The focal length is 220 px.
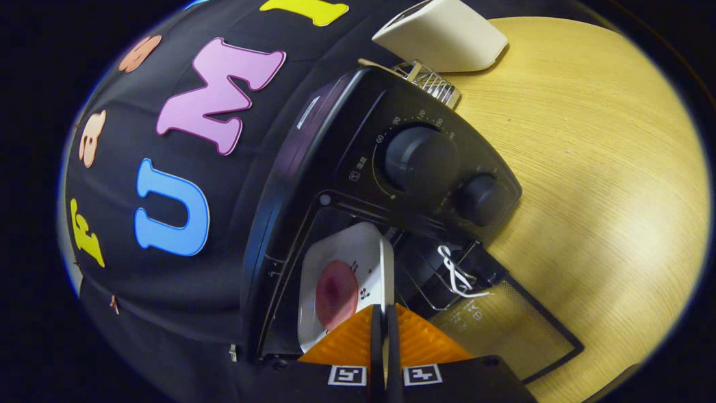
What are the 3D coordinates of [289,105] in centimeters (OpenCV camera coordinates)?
(-20.0, -31.0, 56.5)

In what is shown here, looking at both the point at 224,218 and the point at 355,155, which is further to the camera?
the point at 224,218

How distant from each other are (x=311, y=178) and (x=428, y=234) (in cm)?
8.6

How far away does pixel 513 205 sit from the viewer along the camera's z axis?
15.7 centimetres

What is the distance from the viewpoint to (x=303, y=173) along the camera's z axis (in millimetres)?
97

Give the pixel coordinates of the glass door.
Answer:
[512,330]

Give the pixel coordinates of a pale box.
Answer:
(447, 31)

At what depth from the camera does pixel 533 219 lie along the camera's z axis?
0.165m

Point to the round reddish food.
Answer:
(336, 295)

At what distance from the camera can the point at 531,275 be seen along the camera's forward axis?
14.8 centimetres

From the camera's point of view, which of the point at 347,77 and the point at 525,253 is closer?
the point at 347,77

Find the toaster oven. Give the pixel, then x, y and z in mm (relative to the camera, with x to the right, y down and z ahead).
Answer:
[327,185], at (-14, -9, 103)

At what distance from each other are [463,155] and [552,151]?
0.480ft

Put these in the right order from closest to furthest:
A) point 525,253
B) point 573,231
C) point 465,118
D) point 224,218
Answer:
point 573,231
point 525,253
point 465,118
point 224,218

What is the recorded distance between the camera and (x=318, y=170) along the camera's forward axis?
0.099m

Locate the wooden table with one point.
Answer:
(600, 185)

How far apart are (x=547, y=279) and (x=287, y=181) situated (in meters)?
0.220

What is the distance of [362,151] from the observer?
9.9 centimetres

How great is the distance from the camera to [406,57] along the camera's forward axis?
1.155 feet

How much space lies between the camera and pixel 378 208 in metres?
0.117

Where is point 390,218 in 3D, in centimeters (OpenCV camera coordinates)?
(1.8, 1.1, 12.3)

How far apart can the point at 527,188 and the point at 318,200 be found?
0.201 metres

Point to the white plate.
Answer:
[327,261]
